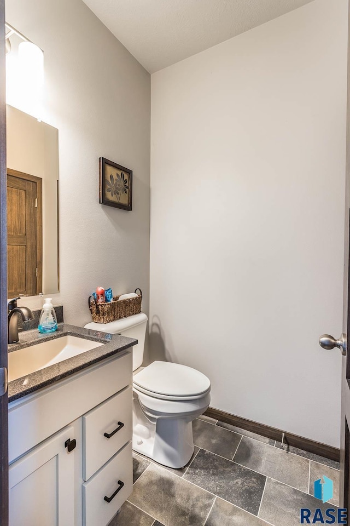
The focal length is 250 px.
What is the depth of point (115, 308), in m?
1.58
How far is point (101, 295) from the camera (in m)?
1.56
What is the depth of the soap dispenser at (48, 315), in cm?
123.4
